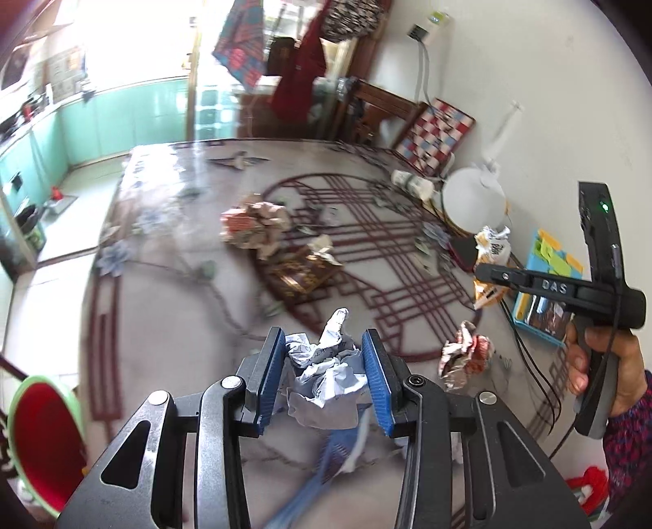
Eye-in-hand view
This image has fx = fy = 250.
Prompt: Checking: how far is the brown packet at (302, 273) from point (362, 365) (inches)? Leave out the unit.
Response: 7.4

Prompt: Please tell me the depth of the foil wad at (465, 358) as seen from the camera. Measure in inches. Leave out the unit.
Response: 9.8

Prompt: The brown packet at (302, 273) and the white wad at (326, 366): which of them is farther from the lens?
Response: brown packet

